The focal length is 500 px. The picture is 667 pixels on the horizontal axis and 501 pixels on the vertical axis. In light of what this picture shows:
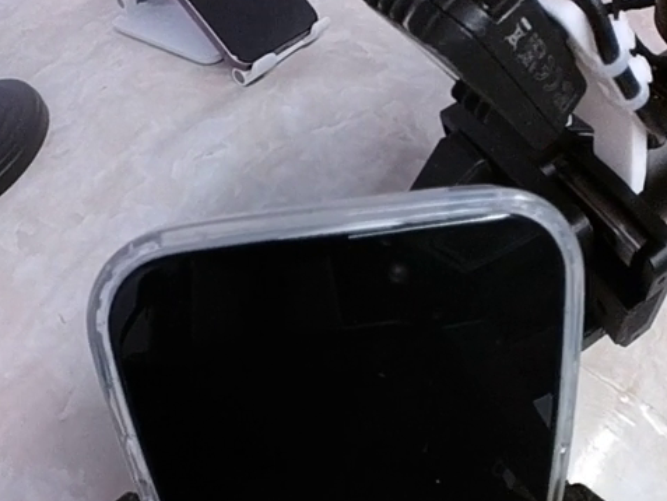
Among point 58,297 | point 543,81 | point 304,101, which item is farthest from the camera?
point 304,101

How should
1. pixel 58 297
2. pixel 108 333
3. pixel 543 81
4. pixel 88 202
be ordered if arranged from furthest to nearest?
pixel 88 202 → pixel 58 297 → pixel 543 81 → pixel 108 333

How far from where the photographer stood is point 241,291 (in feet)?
0.22

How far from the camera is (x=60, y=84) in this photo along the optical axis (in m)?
0.28

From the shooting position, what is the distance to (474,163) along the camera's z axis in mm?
150

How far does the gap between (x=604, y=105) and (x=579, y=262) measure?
0.07 m

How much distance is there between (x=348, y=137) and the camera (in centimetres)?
24.9

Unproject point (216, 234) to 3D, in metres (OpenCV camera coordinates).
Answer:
(-0.016, -0.002, 0.067)

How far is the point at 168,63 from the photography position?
0.948 ft

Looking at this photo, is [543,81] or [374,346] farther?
[543,81]

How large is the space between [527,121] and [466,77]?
22 mm

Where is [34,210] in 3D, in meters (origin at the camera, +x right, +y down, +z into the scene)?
(-0.154, -0.022, 0.223)

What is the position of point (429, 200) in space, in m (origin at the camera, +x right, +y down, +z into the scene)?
(0.014, -0.007, 0.070)

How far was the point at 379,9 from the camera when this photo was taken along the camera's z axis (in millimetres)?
89

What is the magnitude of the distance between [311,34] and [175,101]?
9.1 cm

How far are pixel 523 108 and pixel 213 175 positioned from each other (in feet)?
0.55

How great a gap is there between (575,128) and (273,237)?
108 mm

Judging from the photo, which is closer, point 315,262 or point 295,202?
point 315,262

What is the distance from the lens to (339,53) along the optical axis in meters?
0.29

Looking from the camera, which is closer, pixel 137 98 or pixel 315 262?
pixel 315 262

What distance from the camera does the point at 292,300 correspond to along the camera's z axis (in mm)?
69

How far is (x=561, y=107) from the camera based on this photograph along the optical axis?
0.10 metres

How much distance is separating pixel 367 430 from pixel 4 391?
176 millimetres
